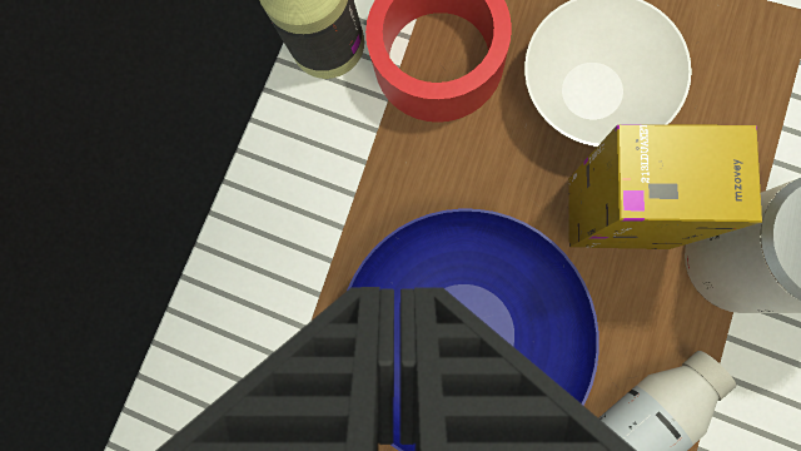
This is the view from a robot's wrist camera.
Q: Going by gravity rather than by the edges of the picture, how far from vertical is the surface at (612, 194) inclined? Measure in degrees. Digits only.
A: 0
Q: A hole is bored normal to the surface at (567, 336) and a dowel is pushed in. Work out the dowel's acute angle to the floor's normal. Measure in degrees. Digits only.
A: 40
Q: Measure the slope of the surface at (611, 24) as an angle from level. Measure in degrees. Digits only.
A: 52
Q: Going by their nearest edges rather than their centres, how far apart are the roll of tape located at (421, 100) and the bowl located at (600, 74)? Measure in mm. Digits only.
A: 13
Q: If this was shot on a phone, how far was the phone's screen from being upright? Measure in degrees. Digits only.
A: 80
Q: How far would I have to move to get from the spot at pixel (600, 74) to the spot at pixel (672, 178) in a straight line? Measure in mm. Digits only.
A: 162
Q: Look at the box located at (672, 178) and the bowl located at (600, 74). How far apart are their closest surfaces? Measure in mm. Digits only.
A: 11
